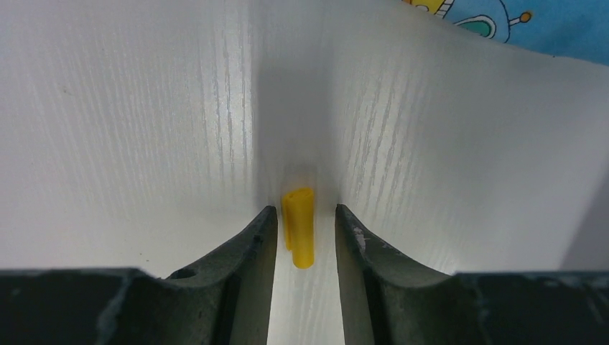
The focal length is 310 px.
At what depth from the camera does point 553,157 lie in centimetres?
14.2

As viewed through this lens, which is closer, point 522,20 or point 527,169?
point 522,20

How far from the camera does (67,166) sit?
5.45 inches

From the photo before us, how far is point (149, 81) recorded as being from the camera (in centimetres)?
12.3

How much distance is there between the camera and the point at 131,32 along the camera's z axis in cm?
11.5

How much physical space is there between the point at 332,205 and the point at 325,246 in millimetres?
25

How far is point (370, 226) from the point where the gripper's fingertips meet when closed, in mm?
34

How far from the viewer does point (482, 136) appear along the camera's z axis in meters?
0.136

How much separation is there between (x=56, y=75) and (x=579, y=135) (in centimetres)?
22.2

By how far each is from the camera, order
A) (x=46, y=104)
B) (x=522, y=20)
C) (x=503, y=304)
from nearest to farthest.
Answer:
(x=503, y=304) < (x=522, y=20) < (x=46, y=104)

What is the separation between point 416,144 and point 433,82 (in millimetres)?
27

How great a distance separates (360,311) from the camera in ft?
0.243

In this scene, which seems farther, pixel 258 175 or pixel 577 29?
pixel 258 175

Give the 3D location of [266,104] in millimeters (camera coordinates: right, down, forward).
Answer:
(-18, -28, 128)

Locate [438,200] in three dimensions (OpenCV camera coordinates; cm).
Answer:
(6.3, 1.3, 15.0)

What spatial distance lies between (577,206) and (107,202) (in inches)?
9.09

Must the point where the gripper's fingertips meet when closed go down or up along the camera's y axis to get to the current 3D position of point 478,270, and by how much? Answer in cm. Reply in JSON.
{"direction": "down", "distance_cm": 3.5}

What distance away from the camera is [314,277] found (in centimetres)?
17.1

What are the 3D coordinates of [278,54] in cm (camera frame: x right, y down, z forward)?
(-1.2, -4.6, 12.0)

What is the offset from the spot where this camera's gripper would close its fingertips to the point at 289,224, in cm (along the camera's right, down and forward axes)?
(-0.8, 0.6, -0.1)

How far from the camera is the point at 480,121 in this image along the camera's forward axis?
13.3 centimetres

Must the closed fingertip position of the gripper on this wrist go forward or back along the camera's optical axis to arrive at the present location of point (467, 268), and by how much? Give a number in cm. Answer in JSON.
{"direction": "forward", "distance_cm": 2.1}

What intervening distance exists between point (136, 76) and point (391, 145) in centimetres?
10.9

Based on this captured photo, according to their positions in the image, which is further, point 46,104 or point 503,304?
point 46,104

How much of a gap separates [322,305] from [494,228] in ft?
0.335

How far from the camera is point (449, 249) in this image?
0.538ft

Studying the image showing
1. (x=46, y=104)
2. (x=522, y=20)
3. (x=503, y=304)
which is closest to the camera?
(x=503, y=304)
